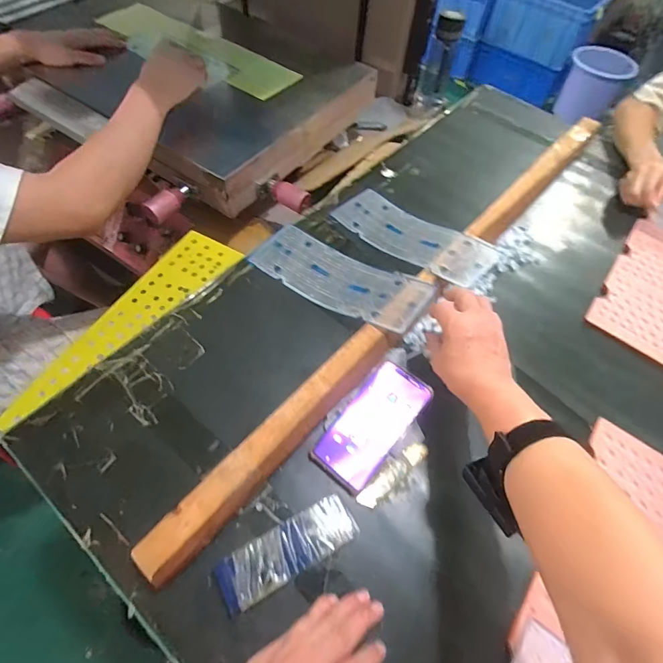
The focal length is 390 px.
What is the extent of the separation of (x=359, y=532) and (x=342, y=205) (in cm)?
51.8

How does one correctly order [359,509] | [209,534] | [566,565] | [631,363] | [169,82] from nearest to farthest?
[566,565] → [209,534] → [359,509] → [631,363] → [169,82]

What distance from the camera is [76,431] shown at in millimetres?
454

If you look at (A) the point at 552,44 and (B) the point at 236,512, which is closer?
(B) the point at 236,512

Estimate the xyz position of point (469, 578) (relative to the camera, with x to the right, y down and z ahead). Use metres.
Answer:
(0.179, 0.320, 0.504)

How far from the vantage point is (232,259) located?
25.64 inches

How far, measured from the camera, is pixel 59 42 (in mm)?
737

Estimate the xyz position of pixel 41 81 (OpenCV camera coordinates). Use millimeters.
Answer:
(-554, -478, 745)

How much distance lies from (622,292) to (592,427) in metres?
0.256

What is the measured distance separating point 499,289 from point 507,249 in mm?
91

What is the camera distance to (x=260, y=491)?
0.437 metres

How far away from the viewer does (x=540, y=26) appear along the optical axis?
1999 mm

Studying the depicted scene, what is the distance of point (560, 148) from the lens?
2.513 ft

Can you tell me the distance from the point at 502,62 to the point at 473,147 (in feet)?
6.135

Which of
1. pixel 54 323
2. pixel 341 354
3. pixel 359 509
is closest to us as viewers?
pixel 359 509

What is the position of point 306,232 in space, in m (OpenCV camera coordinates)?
(-0.042, -0.165, 0.647)

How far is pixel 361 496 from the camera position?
0.437 m

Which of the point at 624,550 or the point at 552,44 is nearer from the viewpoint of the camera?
the point at 624,550

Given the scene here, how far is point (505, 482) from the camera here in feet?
1.080

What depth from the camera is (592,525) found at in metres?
0.243

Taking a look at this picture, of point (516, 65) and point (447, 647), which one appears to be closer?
point (447, 647)

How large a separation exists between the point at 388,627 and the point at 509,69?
2701 mm

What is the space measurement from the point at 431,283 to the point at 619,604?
407mm
